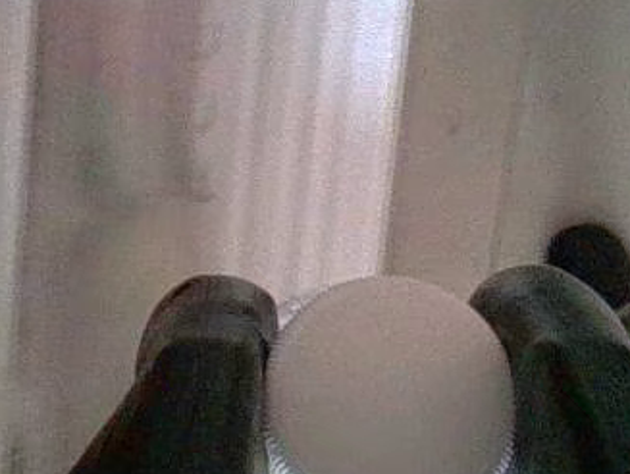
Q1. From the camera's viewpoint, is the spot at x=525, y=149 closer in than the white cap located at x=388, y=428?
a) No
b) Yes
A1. a) No

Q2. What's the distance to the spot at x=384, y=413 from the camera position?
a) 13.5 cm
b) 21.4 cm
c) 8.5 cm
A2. c) 8.5 cm

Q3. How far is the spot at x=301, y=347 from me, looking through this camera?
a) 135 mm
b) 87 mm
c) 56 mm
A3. b) 87 mm

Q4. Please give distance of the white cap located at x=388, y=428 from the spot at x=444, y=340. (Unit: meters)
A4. 0.012 m

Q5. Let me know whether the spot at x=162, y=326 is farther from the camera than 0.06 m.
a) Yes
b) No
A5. a) Yes

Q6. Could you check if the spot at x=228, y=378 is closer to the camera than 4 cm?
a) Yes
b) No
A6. b) No

